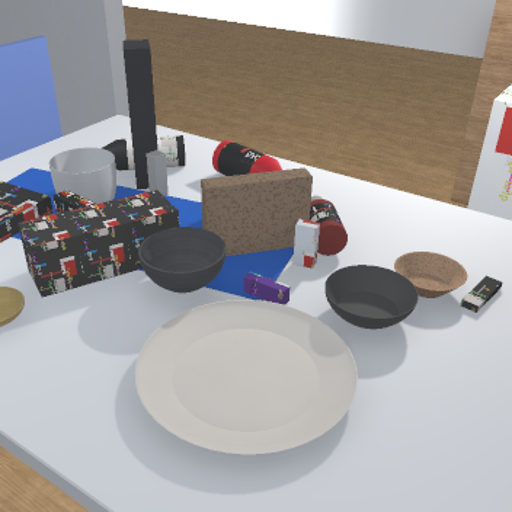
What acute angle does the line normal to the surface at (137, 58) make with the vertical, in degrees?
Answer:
90°
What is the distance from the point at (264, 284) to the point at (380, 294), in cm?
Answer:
16.3 centimeters
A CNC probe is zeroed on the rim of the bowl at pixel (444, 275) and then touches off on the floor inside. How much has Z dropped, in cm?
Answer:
2.4 centimeters
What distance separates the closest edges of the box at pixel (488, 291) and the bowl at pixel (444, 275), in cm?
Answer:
1.6 centimeters
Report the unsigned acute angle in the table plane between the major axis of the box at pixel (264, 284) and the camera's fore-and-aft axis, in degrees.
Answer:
58°
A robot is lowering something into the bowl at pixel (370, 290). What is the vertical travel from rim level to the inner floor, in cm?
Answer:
3.2 centimeters
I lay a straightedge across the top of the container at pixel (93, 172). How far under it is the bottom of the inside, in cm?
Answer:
6.9 centimeters
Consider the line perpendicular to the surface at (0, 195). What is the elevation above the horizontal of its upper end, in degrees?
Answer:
90°
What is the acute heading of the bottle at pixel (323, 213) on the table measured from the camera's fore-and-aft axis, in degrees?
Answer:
7°
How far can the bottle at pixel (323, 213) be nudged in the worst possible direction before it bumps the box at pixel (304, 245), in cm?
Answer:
1.4 centimeters
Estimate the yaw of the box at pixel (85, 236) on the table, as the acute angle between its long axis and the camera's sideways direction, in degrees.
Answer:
31°
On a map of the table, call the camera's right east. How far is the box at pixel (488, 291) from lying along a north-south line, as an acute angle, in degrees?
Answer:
40°
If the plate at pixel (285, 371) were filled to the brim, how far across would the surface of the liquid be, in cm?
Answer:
25.5 centimeters
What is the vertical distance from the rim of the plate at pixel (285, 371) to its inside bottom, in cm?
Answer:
1.6 centimeters
